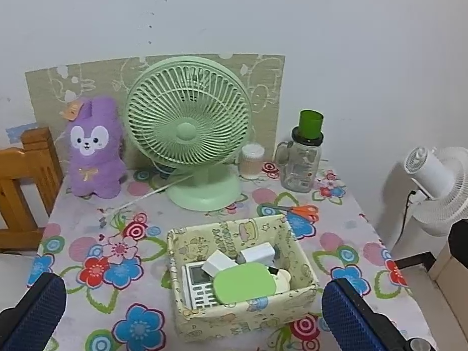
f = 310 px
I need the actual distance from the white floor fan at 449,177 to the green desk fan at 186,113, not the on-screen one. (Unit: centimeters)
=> Around 79 centimetres.
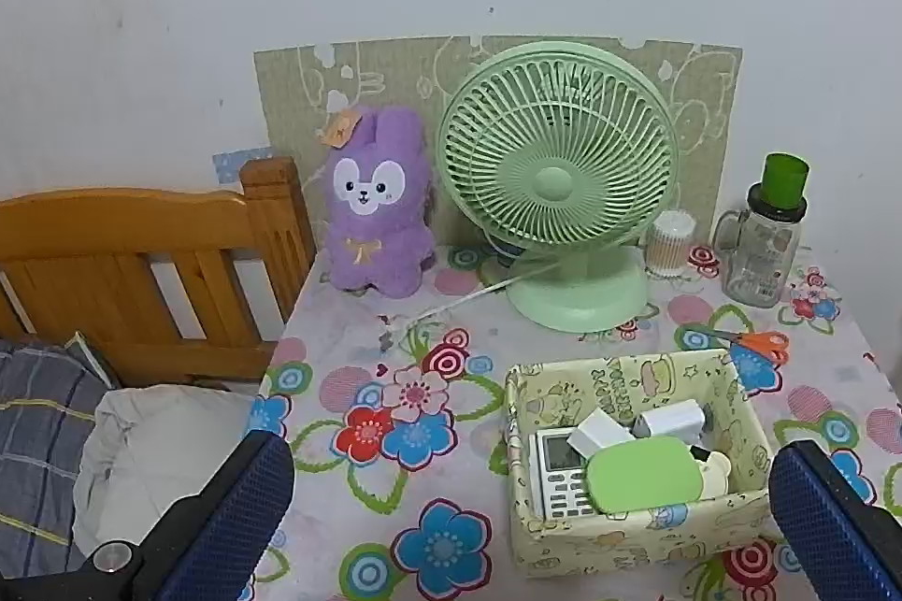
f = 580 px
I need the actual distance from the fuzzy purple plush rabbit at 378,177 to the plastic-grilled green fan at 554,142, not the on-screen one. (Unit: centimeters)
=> Around 26 centimetres.
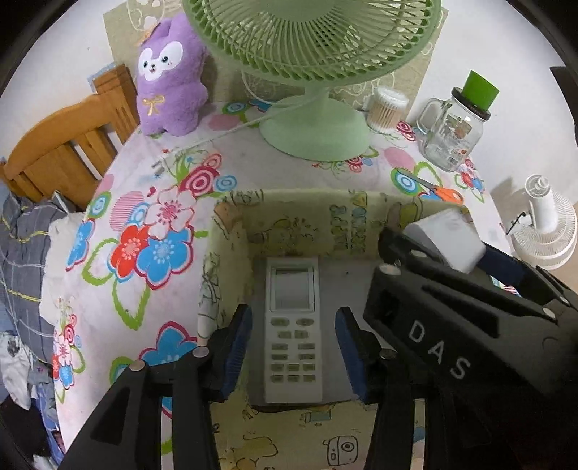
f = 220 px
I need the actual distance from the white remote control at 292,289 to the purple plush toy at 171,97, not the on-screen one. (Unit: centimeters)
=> Around 32 centimetres.
